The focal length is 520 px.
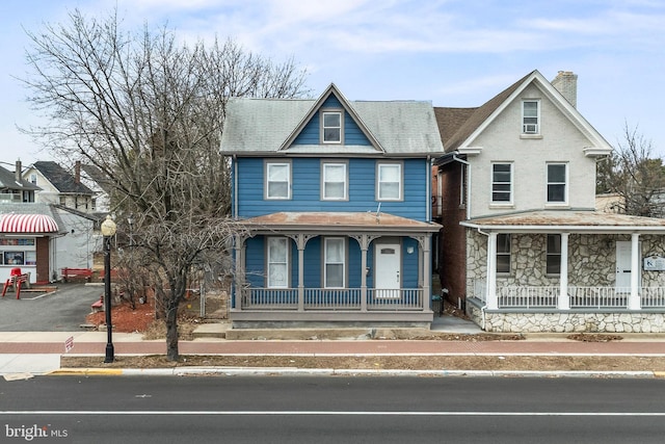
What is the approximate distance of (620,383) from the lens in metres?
12.8

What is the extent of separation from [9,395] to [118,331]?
6.80 meters

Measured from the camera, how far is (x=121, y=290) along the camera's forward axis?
22844 millimetres

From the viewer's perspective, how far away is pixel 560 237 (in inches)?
784

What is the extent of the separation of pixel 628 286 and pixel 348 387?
13388 mm

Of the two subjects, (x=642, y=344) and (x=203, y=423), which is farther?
(x=642, y=344)

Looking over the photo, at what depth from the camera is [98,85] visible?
20.4 m

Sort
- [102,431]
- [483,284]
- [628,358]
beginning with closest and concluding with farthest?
[102,431] < [628,358] < [483,284]

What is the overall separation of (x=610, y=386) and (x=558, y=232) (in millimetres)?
6835

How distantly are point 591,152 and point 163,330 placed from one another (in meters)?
17.0

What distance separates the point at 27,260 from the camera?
28891 millimetres

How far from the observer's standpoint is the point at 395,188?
19469 millimetres

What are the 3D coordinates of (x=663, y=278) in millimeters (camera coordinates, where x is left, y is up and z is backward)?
(-12828, -2175, -20203)

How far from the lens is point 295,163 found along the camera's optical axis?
19.3 m

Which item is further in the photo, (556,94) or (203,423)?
(556,94)

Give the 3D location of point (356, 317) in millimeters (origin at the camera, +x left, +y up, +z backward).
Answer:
(-826, -3233, -17625)

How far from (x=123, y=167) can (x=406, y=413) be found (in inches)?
651

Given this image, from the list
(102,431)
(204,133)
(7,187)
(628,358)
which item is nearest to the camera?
(102,431)

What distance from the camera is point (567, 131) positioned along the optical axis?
20.1 meters

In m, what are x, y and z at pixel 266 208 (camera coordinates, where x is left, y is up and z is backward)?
(2.43, 0.50, -19.23)

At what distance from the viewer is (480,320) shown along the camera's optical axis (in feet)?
60.1

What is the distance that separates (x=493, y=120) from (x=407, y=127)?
323 centimetres
